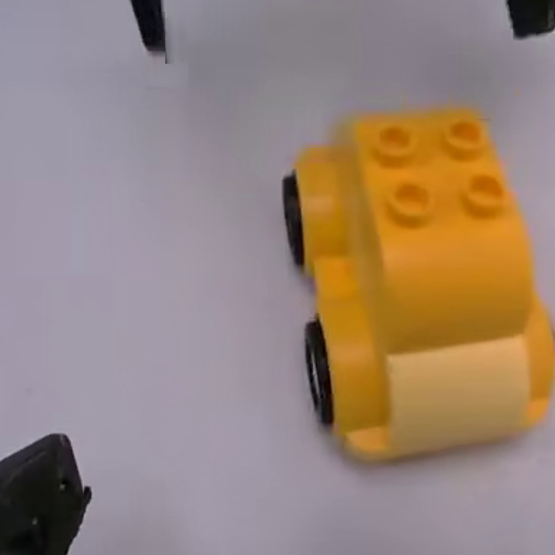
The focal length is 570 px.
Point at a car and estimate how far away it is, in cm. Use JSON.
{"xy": [445, 271], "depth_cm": 12.2}
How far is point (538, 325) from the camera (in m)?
0.14
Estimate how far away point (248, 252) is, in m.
0.18
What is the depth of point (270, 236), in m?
0.18
